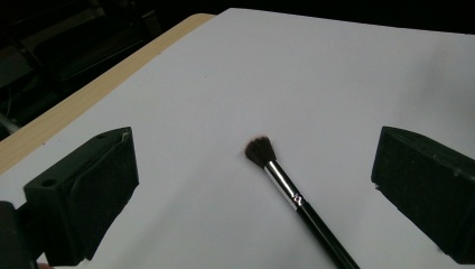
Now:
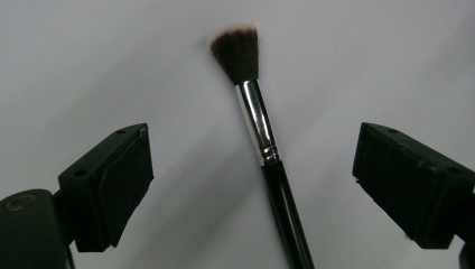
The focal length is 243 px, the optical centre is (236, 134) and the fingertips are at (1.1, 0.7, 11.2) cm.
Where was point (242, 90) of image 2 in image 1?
[268, 167]
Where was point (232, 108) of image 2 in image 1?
[266, 183]
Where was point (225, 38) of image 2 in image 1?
[251, 144]
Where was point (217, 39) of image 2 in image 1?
[247, 146]
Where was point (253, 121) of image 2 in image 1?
[280, 182]
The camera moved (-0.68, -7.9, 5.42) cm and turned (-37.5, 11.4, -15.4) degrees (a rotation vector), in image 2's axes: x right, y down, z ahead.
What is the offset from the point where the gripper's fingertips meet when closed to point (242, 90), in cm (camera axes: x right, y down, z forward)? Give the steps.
In image 1: (268, 167)
Lens distortion: small
Without the rotation = (268, 167) rotated by (37.5, -11.4, 15.4) degrees = (232, -1)
Disparity in y = -1 - 90 = -91 px
Pixels from centre = -1 - 134 = -135 px
Depth = (focal length · move down - pixels from centre · move ahead) / disparity = (243 · (-7.9) - (-135) · 5.42) / (-91) = (-1919.7 - (-731.7)) / (-91) = -1188 / (-91) = 13.1 cm
Right of the camera = (x - centre x) · depth / focal length = (242 - 236) · 13.1 / 243 = 0.3 cm
Down from the camera = (y - centre y) · depth / focal length = (90 - 134) · 13.1 / 243 = -2.4 cm
From the fingertips = (right, down, depth) - fingertips = (0.3, -2.4, 13.1) - (1.1, 0.7, 11.2) = (-0.8, -3.1, 1.9) cm
Would closing now pinch that exact spot? no
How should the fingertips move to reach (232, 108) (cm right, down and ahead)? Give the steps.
In image 1: (266, 183)
Lens distortion: small
Without the rotation = (266, 183) rotated by (37.5, -11.4, 15.4) degrees = (225, 17)
Disparity in y = 17 - 108 = -91 px
Pixels from centre = 17 - 134 = -117 px
Depth = (focal length · move down - pixels from centre · move ahead) / disparity = (243 · (-7.9) - (-117) · 5.42) / (-91) = (-1919.7 - (-634.14)) / (-91) = -1285.56 / (-91) = 14.1 cm
Right of the camera = (x - centre x) · depth / focal length = (232 - 236) · 14.1 / 243 = -0.2 cm
Down from the camera = (y - centre y) · depth / focal length = (108 - 134) · 14.1 / 243 = -1.5 cm
From the fingertips = (right, down, depth) - fingertips = (-0.2, -1.5, 14.1) - (1.1, 0.7, 11.2) = (-1.3, -2.2, 2.9) cm
Would closing now pinch that exact spot? no
